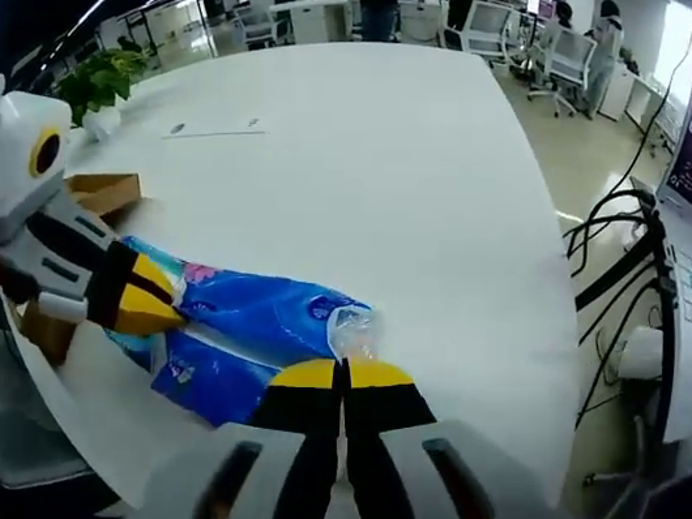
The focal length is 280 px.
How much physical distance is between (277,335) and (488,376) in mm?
179

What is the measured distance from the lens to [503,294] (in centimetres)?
23.3

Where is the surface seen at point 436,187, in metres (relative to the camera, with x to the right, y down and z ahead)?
(0.110, -0.086, 0.312)

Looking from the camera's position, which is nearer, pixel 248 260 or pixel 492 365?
pixel 492 365

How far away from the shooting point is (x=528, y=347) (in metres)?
0.202

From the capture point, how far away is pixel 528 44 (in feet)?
6.244

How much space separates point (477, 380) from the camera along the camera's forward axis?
0.195 m

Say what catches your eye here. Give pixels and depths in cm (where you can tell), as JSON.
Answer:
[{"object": "white table", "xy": [379, 163], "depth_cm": 34.2}, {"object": "brown shoe box", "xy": [84, 196]}]

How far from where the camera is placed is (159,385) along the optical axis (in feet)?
0.420

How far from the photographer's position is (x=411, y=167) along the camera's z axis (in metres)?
0.335

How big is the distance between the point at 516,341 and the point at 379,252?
0.160 metres

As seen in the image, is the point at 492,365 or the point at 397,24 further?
the point at 397,24

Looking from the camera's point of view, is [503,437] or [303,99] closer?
[503,437]

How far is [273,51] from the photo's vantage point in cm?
73.4

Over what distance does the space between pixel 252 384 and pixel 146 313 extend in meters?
0.073

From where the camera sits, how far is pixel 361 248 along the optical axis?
0.275 metres

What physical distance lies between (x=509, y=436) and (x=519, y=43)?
11.810 feet

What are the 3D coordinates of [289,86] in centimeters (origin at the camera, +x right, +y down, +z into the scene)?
(-12.6, -38.5, 51.8)
